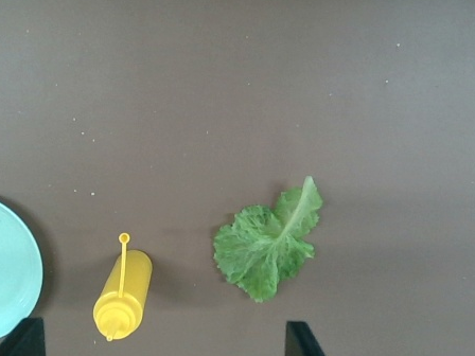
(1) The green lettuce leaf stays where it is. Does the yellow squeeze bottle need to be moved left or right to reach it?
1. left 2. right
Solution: 2
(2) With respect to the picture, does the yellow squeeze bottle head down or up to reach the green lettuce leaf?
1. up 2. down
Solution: 1
